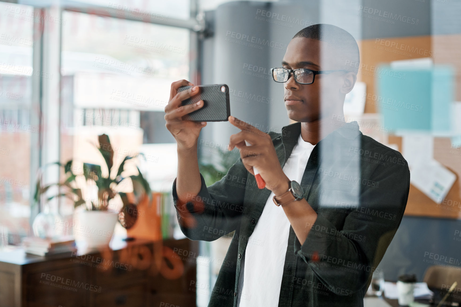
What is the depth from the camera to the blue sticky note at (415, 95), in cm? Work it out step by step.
Edge pixels: (377, 99), (453, 99)
True size across the view ≈ 26.0 cm
Apparent size = 453 − 377 = 76 px
Focal length ≈ 400 px
Distance = focal length × true size ÷ apparent size = 400 × 26.0 ÷ 76 = 136.8 cm
